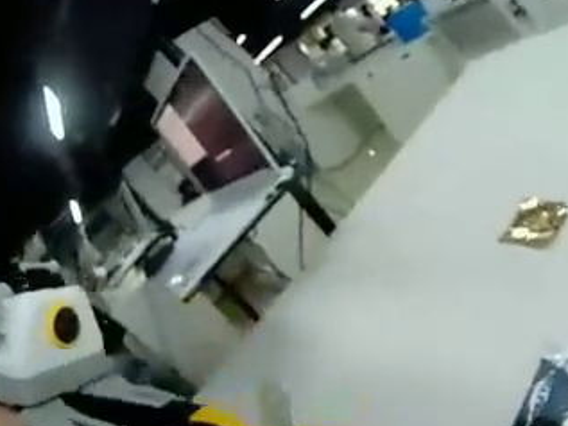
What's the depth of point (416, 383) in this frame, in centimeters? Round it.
27 centimeters.

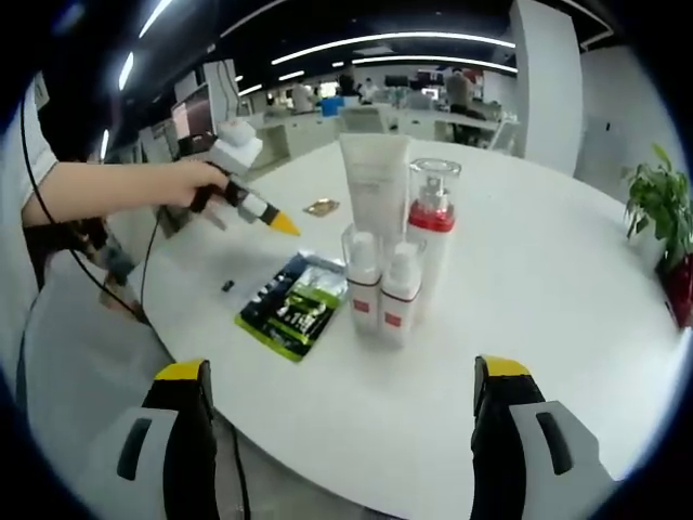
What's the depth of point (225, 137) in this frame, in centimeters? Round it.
25 centimeters.

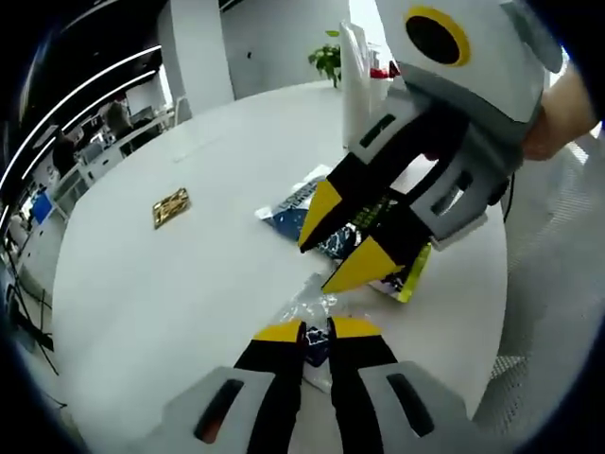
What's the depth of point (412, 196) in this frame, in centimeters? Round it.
9 centimeters.

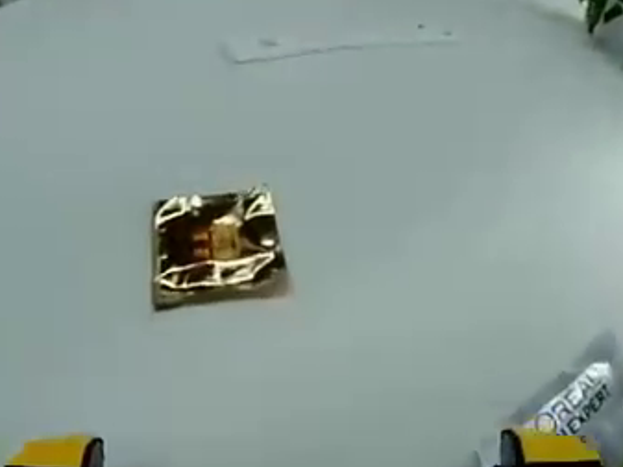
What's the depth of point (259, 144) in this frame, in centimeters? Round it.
24 centimeters.

